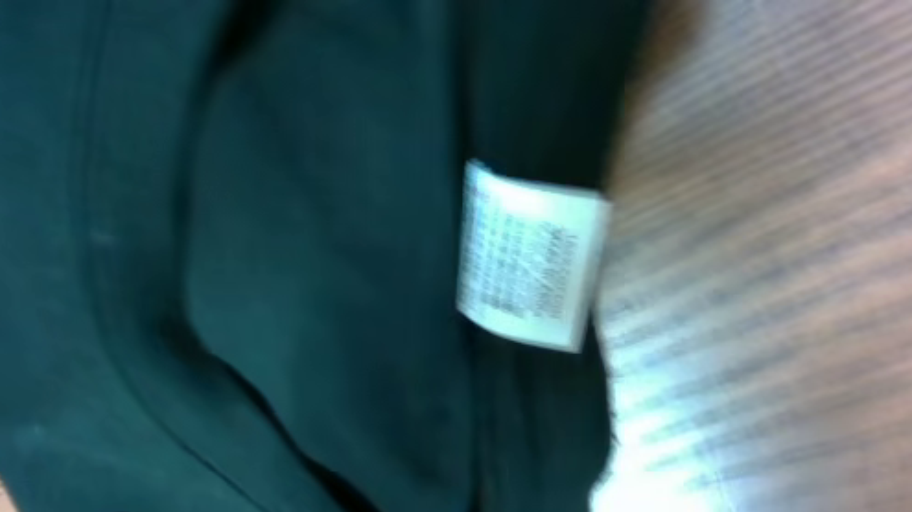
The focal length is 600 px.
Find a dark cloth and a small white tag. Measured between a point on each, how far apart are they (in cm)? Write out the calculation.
Dark cloth: at (164, 166), depth ≈ 17.1 cm
Small white tag: at (533, 223), depth ≈ 14.4 cm
Difference across the image ≈ 10.1 cm
Depth difference = 17.1 − 14.4 = 2.7 cm
Straight-line distance = √(difference across the image² + depth difference²) = √(10.1² + 2.7²) = 10.5 cm
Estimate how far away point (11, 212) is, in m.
0.193
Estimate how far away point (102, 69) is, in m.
0.165
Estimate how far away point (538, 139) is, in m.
0.140
